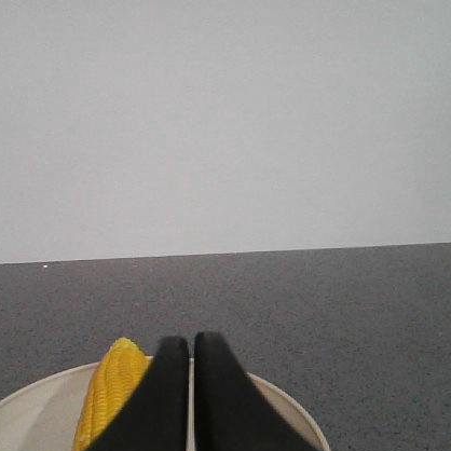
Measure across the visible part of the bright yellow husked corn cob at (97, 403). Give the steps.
Physical span ≈ 6.8 cm
Edges: (74, 437), (137, 346)
Apparent span = sqrt((137 - 74)^2 + (437 - 346)^2) = 111 px
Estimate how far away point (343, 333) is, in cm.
46.0
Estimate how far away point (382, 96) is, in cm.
64.5
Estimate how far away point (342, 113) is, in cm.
64.8
